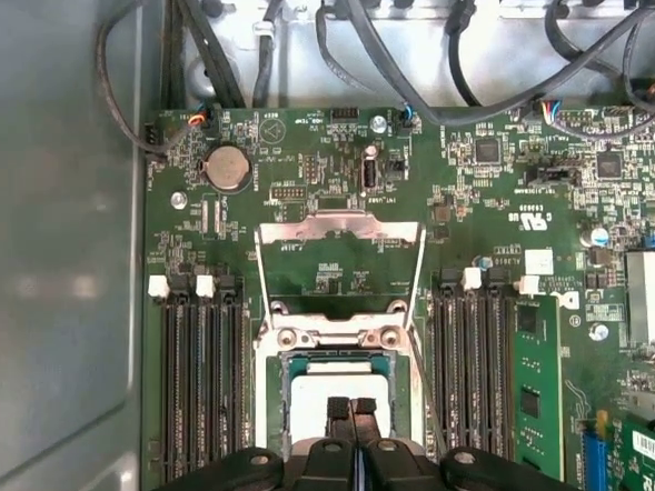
more distant: the spot at x=98, y=211 or the spot at x=350, y=89:
the spot at x=350, y=89
more distant: the spot at x=93, y=218 or the cpu cover at pixel x=339, y=231:
the cpu cover at pixel x=339, y=231
more distant: the spot at x=27, y=422 or the spot at x=467, y=253:
the spot at x=467, y=253
more distant: the spot at x=10, y=416 or the spot at x=508, y=472:
the spot at x=10, y=416
